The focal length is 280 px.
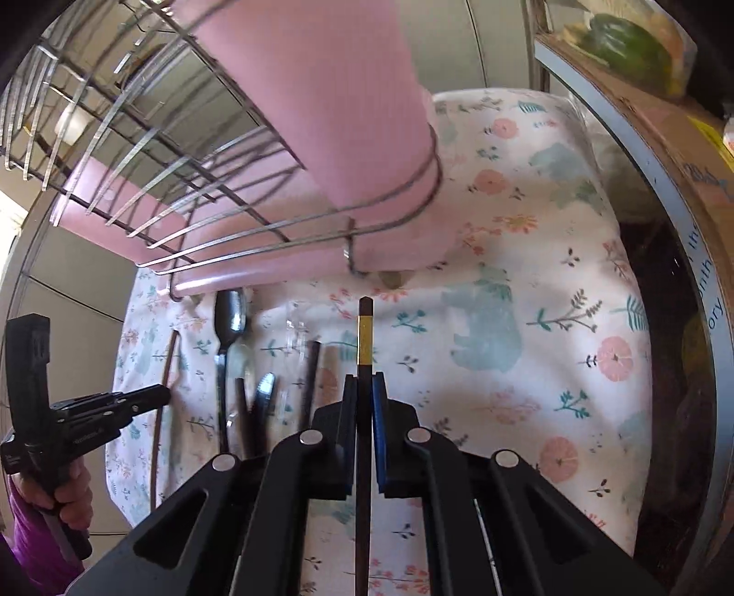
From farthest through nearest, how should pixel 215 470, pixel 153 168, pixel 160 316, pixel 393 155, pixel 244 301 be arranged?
pixel 153 168
pixel 160 316
pixel 244 301
pixel 393 155
pixel 215 470

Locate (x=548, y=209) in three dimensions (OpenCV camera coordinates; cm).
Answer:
(10.6, -5.9, 13.1)

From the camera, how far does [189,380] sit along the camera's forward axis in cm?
20.2

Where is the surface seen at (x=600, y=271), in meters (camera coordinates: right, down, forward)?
(0.122, -0.021, 0.108)

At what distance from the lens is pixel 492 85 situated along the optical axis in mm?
617

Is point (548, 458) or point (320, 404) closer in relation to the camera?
point (548, 458)

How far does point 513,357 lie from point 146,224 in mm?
221

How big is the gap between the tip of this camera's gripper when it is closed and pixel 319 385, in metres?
0.04

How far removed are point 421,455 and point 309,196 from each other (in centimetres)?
16.7

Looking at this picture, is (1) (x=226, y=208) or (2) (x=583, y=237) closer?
(2) (x=583, y=237)

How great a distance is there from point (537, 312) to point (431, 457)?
3.89 inches

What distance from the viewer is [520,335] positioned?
0.13 m

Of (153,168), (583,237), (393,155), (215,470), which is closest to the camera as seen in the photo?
(215,470)

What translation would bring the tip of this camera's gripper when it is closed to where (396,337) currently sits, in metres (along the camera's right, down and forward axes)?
(0.016, -0.023, 0.024)

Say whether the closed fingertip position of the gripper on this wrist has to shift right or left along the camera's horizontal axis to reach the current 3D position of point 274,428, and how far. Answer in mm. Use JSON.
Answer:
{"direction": "left", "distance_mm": 56}

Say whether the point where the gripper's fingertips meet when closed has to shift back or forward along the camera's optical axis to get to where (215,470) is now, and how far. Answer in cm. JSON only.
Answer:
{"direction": "back", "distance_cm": 6.8}

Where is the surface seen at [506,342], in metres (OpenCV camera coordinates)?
(0.070, 0.015, 0.128)

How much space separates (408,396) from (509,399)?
51 millimetres

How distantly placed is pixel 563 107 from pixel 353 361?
268 millimetres

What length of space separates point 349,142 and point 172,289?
203 millimetres

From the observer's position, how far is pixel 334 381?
157mm

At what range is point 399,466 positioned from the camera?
0.07 meters

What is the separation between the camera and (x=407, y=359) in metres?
0.15

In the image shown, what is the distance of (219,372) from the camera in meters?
0.18

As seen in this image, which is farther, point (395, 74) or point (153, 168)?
point (153, 168)

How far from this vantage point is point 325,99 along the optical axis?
0.215ft

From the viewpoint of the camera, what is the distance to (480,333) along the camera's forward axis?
5.33 inches
